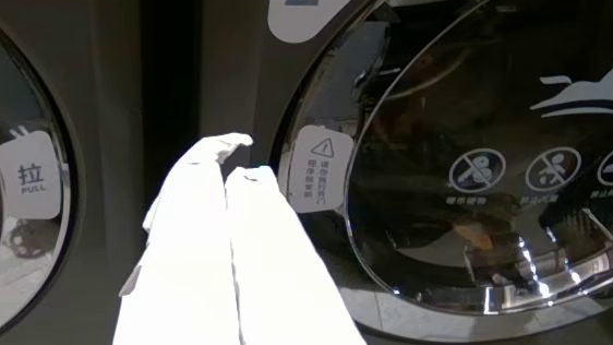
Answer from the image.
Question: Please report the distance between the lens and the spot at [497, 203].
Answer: 0.792 meters

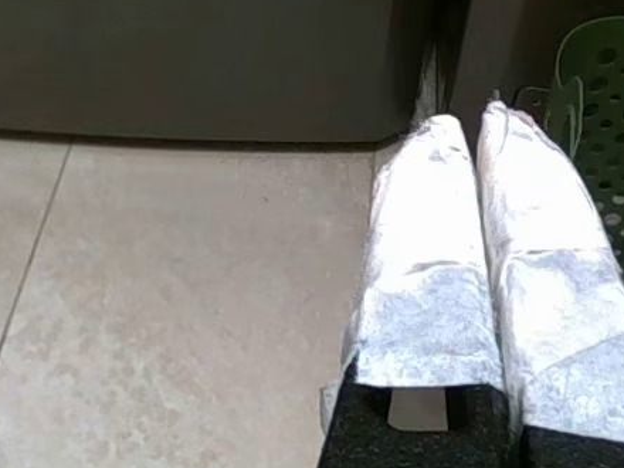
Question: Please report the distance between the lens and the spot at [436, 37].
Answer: 0.973 meters

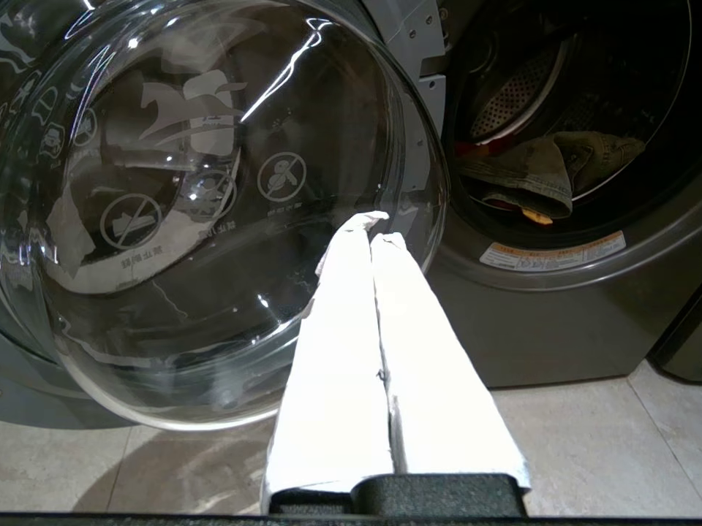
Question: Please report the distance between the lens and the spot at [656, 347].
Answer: 1.066 meters

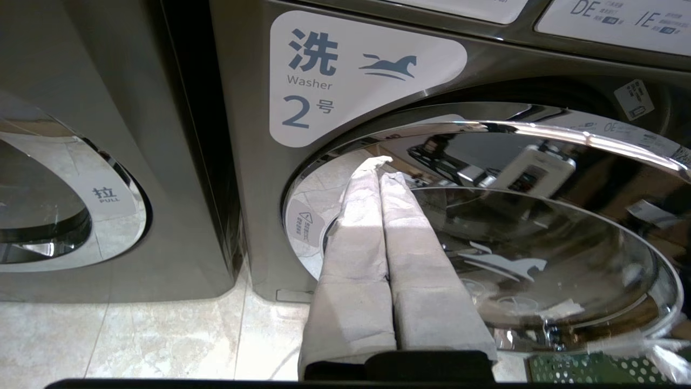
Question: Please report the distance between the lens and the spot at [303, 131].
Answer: 0.354 meters

